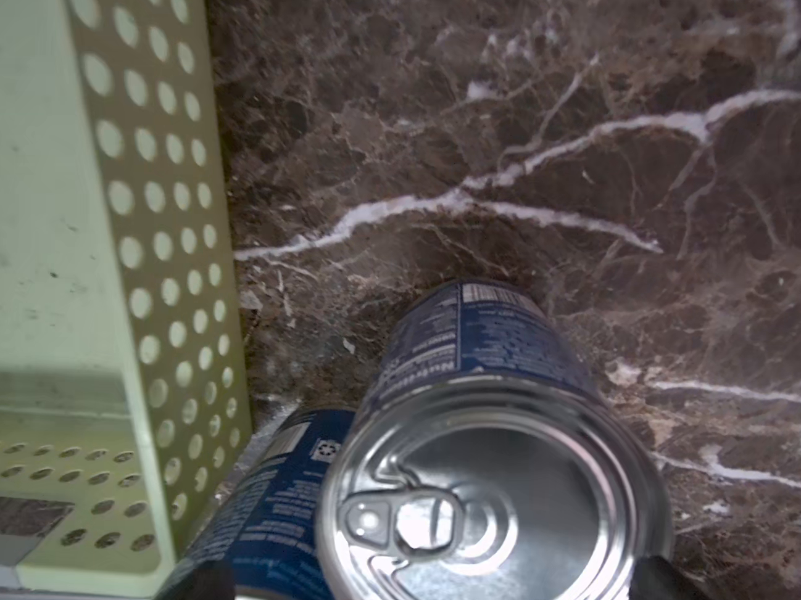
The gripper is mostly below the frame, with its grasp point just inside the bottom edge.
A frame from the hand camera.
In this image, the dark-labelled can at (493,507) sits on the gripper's right.
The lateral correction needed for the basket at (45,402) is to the left.
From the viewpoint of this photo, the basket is twenty-three centimetres away.
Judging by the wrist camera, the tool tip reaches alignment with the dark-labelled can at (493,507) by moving up.
